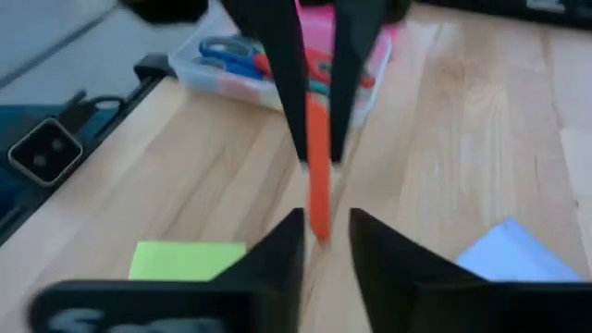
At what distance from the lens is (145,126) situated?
0.978 ft

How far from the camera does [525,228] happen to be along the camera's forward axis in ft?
0.77

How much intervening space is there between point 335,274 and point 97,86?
5.759 feet

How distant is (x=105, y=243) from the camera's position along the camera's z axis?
0.23 meters

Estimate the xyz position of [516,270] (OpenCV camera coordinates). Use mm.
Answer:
(157, 73, 212)

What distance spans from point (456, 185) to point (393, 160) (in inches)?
2.24

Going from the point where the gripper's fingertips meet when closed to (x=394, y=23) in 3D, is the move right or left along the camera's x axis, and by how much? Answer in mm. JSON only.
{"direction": "right", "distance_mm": 34}

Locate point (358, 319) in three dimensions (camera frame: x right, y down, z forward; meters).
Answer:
(0.041, 0.100, 0.198)

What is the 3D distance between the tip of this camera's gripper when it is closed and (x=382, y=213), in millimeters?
148

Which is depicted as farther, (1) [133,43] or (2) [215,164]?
(1) [133,43]

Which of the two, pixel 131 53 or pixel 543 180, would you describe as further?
pixel 131 53

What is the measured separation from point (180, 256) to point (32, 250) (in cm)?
11.9

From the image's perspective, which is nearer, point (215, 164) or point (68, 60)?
point (215, 164)

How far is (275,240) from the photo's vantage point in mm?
77

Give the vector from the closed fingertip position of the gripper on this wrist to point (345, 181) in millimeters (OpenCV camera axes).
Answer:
(32, -7, 151)

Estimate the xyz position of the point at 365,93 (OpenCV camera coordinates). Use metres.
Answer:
(0.074, -0.080, 0.319)

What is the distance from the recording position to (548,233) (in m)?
0.23

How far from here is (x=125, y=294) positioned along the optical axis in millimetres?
35

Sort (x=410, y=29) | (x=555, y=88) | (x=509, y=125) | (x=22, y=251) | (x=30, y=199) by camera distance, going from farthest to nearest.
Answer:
(x=410, y=29) → (x=555, y=88) → (x=509, y=125) → (x=30, y=199) → (x=22, y=251)

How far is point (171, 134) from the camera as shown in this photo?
0.957ft

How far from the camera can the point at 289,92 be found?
0.11 metres

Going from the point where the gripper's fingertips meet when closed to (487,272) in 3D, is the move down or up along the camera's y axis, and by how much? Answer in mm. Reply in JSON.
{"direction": "down", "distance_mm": 55}

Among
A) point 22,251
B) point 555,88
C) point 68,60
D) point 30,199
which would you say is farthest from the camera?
point 68,60

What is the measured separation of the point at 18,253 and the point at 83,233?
0.146ft

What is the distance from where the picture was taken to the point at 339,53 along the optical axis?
0.10 m

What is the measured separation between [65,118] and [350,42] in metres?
0.26

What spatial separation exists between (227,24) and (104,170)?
23.7cm
